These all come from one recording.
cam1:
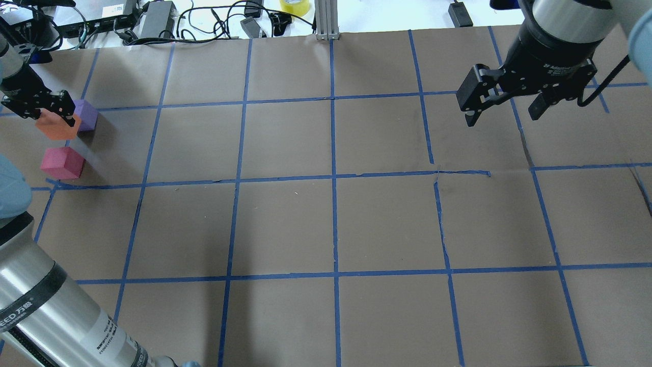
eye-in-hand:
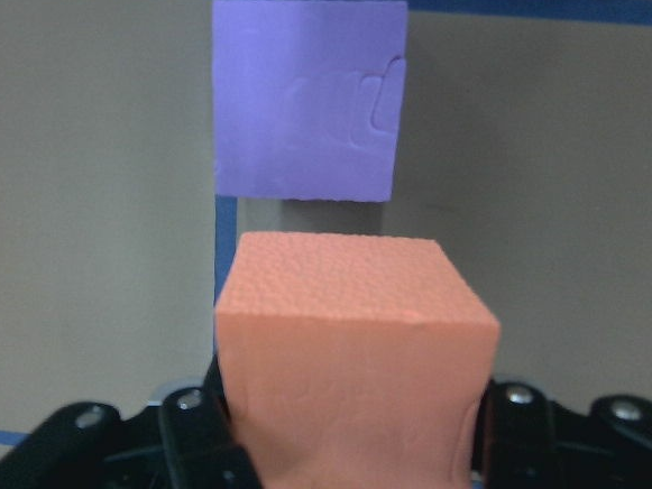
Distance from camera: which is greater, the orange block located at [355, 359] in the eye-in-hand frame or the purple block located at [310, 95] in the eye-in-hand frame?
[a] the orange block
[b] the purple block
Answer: b
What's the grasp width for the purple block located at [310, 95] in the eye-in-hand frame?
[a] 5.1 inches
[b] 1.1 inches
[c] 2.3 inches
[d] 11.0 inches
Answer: c
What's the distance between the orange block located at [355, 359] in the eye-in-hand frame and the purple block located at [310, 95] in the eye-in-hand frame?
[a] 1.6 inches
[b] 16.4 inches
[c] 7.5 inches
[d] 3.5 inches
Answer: d
